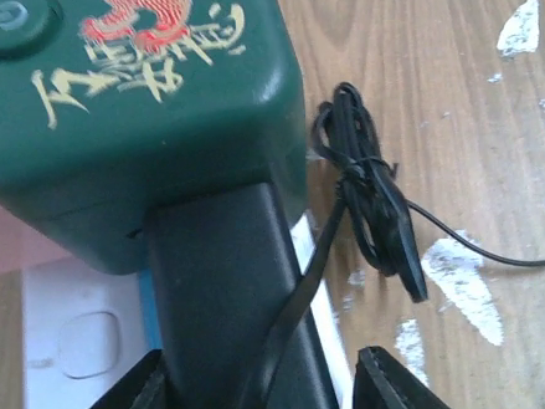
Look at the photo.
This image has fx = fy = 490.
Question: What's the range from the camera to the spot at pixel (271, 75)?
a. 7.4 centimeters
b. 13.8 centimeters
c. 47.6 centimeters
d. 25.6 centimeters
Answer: a

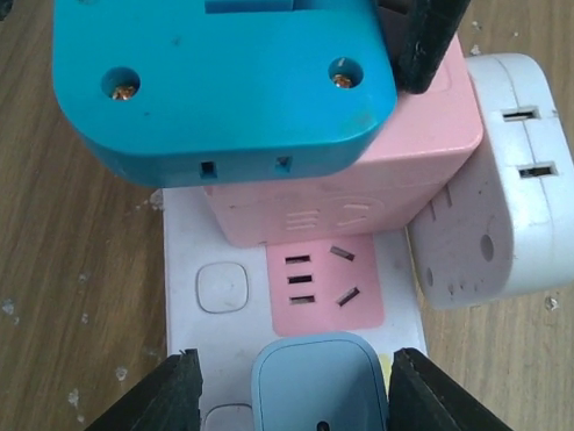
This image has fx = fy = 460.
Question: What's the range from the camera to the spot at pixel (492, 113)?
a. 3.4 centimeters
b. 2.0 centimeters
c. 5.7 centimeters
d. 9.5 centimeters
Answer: d

